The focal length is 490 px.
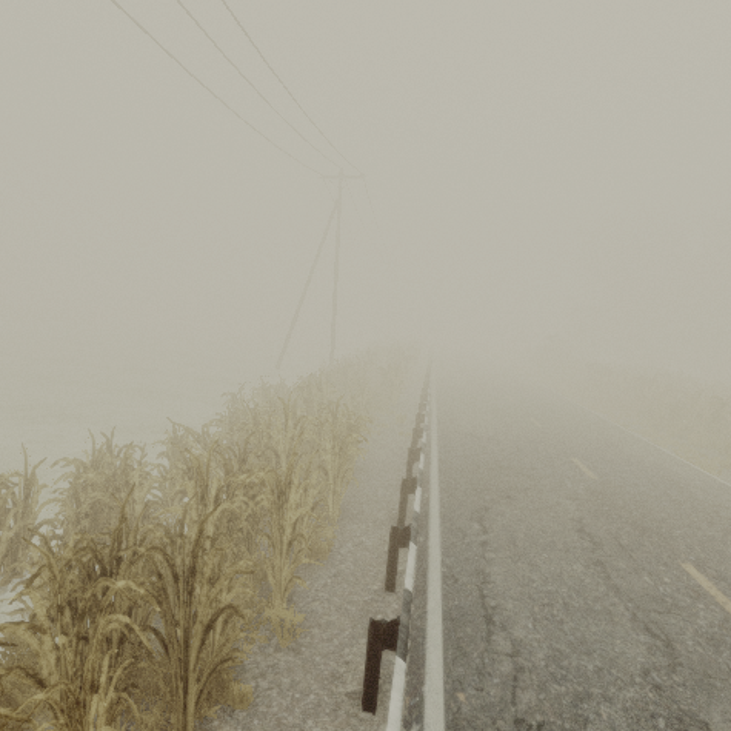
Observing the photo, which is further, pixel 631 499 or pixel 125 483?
pixel 631 499

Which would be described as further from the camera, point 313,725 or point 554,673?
point 554,673

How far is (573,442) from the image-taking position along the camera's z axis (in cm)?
1474

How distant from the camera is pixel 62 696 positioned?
3246 mm

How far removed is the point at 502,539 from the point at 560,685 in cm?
316

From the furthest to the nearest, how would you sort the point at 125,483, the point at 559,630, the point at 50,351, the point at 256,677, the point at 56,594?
1. the point at 50,351
2. the point at 125,483
3. the point at 559,630
4. the point at 256,677
5. the point at 56,594

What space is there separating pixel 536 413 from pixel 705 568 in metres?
13.1

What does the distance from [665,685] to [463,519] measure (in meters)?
4.05

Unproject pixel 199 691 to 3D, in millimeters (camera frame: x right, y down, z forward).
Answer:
(-1332, 2637, 3843)

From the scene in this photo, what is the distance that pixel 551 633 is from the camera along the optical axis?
516 centimetres

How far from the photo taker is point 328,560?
6884 mm

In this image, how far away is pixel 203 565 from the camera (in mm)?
4136

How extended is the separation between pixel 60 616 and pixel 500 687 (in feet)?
12.1

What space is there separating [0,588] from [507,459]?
10213mm

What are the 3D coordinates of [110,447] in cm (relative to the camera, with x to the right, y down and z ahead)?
(-478, 157, 926)

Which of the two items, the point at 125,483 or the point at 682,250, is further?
the point at 682,250

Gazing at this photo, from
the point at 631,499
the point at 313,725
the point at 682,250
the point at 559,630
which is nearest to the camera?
the point at 313,725

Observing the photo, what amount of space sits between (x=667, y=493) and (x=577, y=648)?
22.9 feet

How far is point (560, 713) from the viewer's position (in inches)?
159

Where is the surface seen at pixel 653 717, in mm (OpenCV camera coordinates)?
(2473, 3037, 4018)

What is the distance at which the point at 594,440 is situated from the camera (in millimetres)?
15273

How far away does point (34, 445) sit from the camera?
13.9 metres
